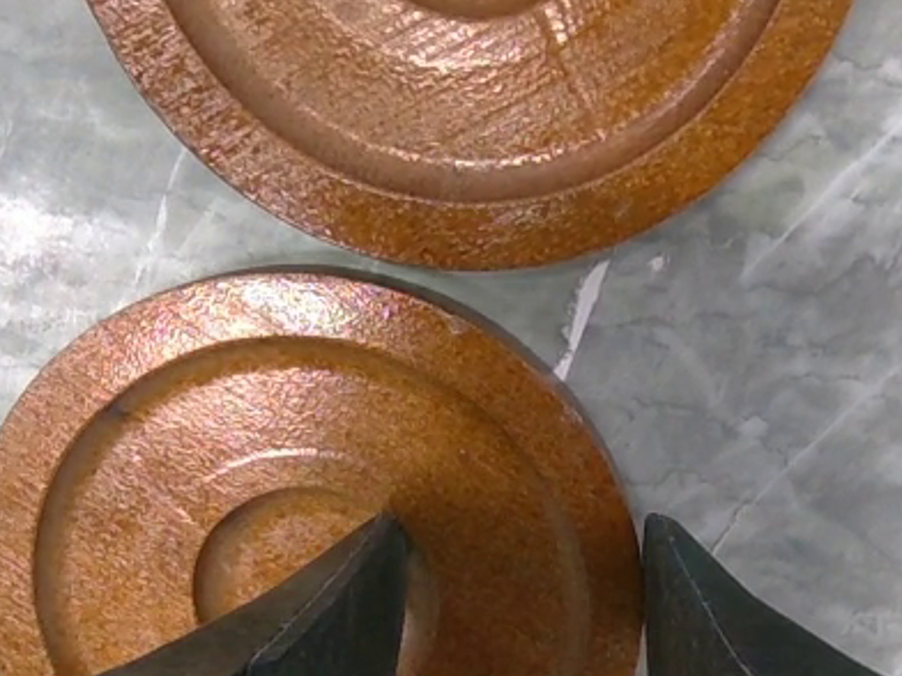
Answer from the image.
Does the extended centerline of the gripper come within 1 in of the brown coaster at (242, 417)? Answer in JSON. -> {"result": false}
